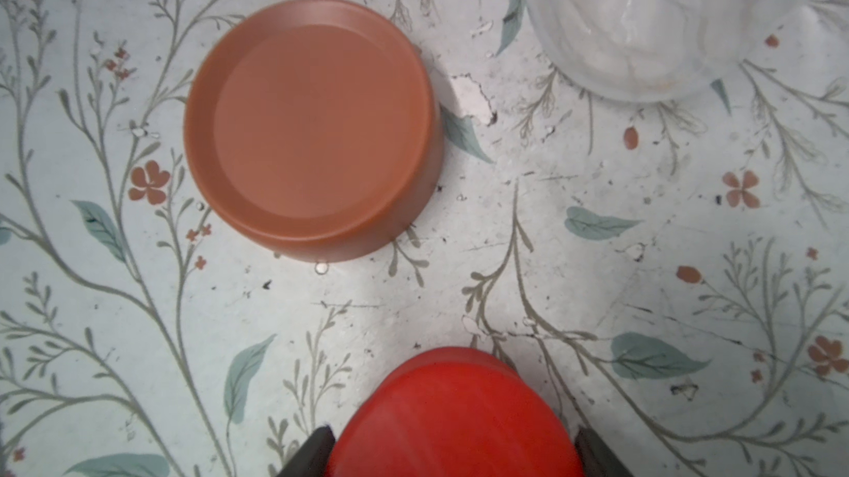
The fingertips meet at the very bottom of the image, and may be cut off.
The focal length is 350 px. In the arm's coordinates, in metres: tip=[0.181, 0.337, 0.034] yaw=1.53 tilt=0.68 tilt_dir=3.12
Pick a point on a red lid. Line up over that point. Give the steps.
Red lid: pixel (452, 464)
Where the gripper would land: (457, 450)
Offset right in the picture ≈ -0.001 m
Offset up in the picture ≈ 0.002 m
Picture right, in the arm's axes = (cos(yaw), sin(yaw)) = (cos(1.53), sin(1.53)) = (0.041, 0.999)
Picture up, in the arm's axes = (-sin(yaw), cos(yaw)) = (-0.999, 0.041)
Move = offset right × picture right + offset up × picture up = -0.001 × (0.041, 0.999) + 0.002 × (-0.999, 0.041) = (-0.002, -0.001) m
Target = tip + move = (0.181, 0.337) + (-0.002, -0.001) = (0.179, 0.336) m
Distance to move = √((-0.002)² + (-0.001)²) = 0.002 m
Lined up before moving (within 0.02 m)? 0.002 < 0.02, so yes
